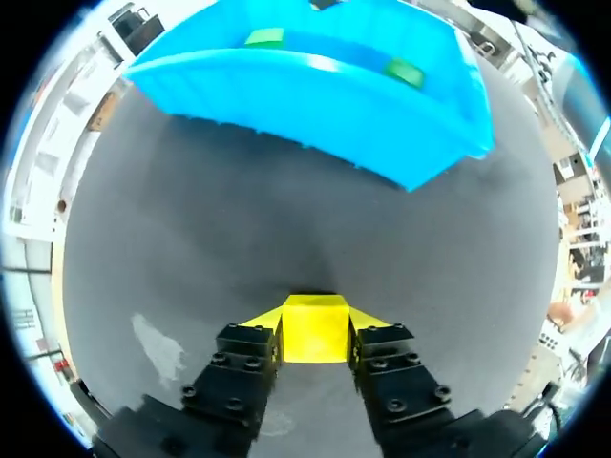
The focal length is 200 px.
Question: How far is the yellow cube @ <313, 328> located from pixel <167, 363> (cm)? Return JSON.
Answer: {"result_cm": 13.5}

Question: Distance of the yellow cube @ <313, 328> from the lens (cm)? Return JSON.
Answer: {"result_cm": 9.2}

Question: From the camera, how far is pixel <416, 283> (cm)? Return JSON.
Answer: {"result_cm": 11.8}

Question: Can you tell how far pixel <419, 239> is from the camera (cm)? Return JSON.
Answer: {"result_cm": 12.1}

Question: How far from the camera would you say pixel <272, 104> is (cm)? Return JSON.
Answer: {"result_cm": 8.8}

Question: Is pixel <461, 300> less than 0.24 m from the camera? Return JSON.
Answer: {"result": true}

